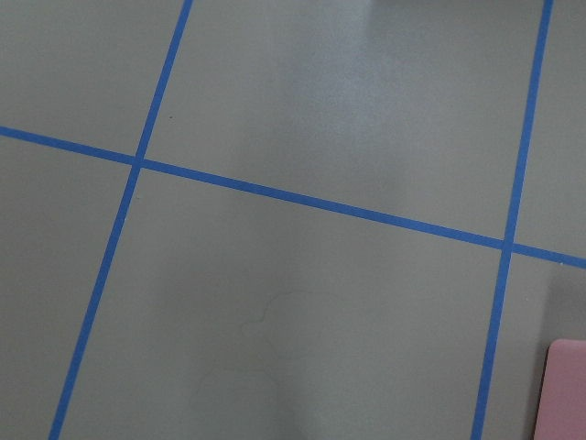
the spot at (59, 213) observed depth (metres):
0.443
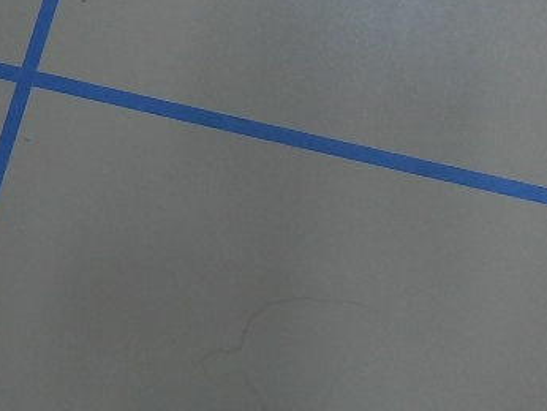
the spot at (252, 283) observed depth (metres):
0.439
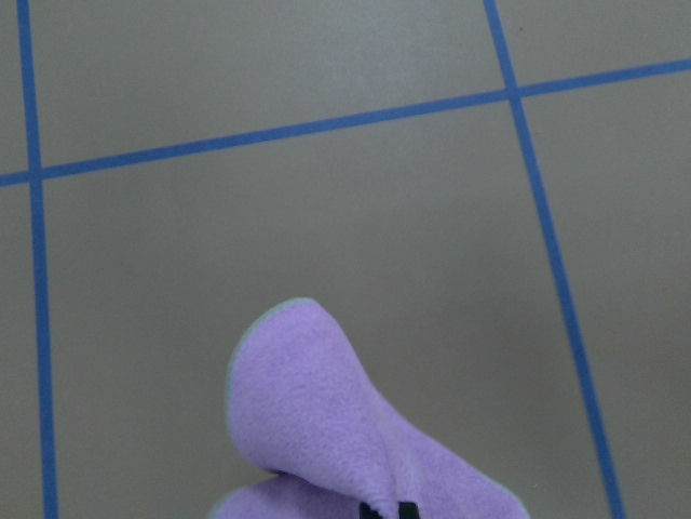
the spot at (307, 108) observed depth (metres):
0.414
